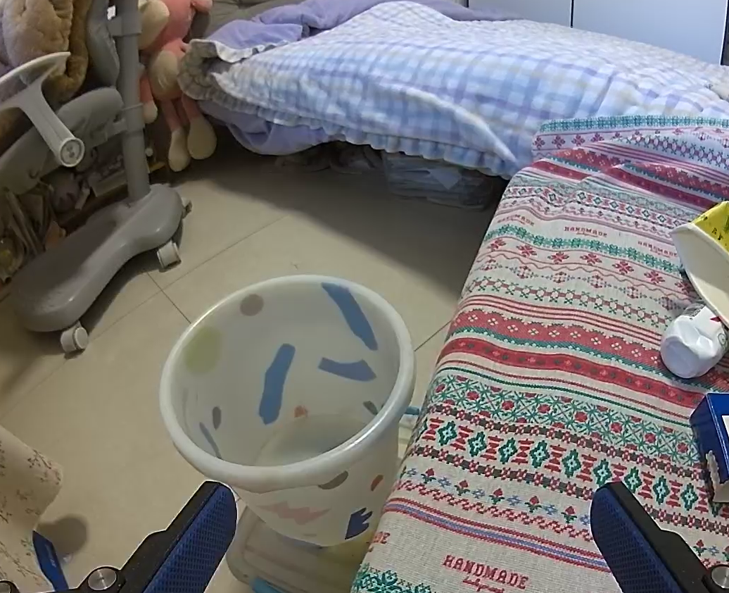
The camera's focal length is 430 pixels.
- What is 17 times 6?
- 102
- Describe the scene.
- A white bin with colourful shapes stands in a room with a tiled floor, next to a surface covered by a patterned cloth. Behind it is a bed with a checked quilt, and a grey wheeled stand and plush toys are on the left. A few items lie on the cloth at the right.
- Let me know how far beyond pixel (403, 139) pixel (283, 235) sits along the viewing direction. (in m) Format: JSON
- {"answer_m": 0.253}
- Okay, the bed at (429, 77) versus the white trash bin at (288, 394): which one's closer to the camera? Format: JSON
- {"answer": "white trash bin"}
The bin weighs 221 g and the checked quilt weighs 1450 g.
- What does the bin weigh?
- 221 g
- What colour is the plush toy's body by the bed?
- Pink
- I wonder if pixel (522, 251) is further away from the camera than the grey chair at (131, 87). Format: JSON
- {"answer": false}
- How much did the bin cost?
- Can't tell from the photo.
